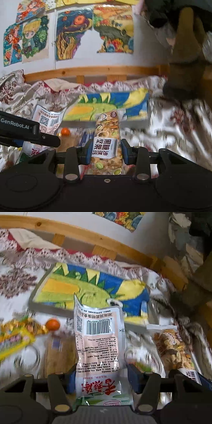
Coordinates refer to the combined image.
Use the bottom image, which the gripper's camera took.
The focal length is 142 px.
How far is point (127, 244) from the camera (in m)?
0.638
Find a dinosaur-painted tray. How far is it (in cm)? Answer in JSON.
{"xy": [84, 290], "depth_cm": 44.4}
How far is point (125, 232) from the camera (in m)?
0.583
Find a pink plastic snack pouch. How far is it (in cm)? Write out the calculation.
Position in the image: (100, 345)
Endpoints: (77, 350), (125, 350)
Apparent span = 125 - 77 = 48 px
Physical span ~ 5.4 cm
Distance = focal length * physical span / apparent span = 142 * 5.4 / 48 = 16.0 cm
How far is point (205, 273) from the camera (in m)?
0.336
